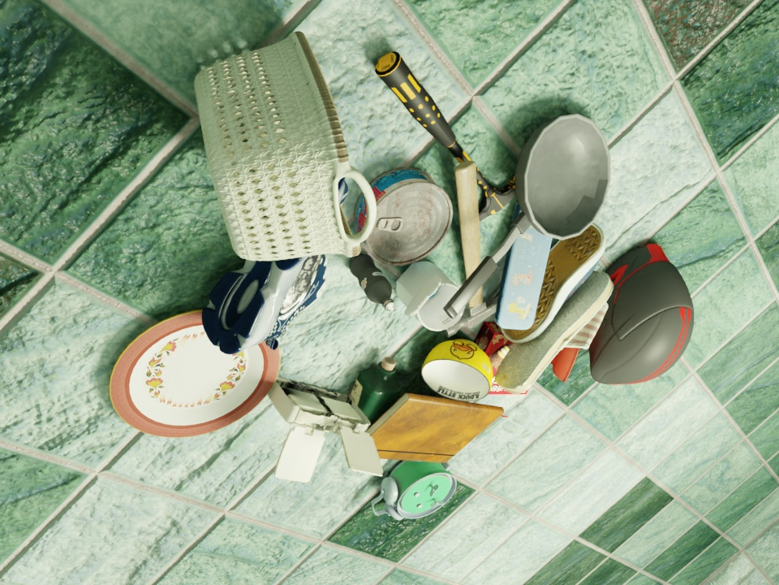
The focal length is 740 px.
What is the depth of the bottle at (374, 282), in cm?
102.0
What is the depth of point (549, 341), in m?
1.216
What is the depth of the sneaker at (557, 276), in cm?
123.6
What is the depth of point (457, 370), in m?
1.196
